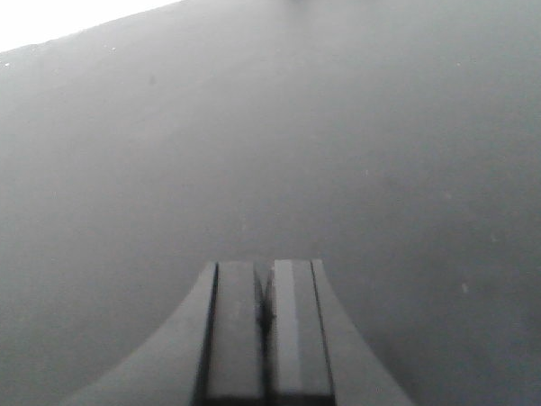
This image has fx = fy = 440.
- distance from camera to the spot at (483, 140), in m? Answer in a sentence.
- The distance from the camera to the spot at (483, 140) is 0.311 meters.
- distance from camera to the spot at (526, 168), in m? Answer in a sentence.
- The distance from the camera to the spot at (526, 168) is 0.282 meters.
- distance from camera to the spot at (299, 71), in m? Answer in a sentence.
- The distance from the camera to the spot at (299, 71) is 0.461 meters.
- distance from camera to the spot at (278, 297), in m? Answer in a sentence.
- The distance from the camera to the spot at (278, 297) is 0.099 meters.
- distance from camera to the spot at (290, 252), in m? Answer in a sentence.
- The distance from the camera to the spot at (290, 252) is 0.280 meters.
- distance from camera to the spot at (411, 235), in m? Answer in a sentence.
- The distance from the camera to the spot at (411, 235) is 0.266 meters.
